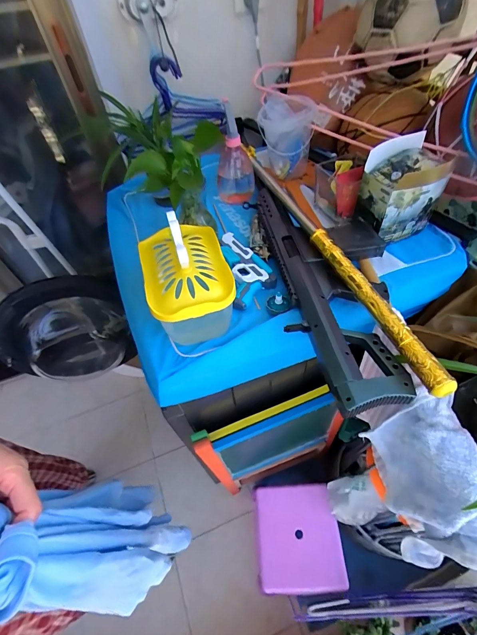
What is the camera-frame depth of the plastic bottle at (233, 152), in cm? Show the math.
Edge pixels: (227, 101), (227, 203)
Physical span across the line of sight ≈ 22.1 cm
Span in the image = 203 - 101 = 102 px
Focal length ≈ 310 px
Depth = focal length × physical span / span in the image = 310 × 22.1 / 102 = 67.2 cm
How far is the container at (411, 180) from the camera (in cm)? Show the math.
Edge pixels: (425, 131), (376, 231)
Physical span across the line of sight ≈ 20.6 cm
Span in the image = √((425 - 376)² + (231 - 131)²) = 111 px
Depth = focal length × physical span / span in the image = 310 × 20.6 / 111 = 57.5 cm
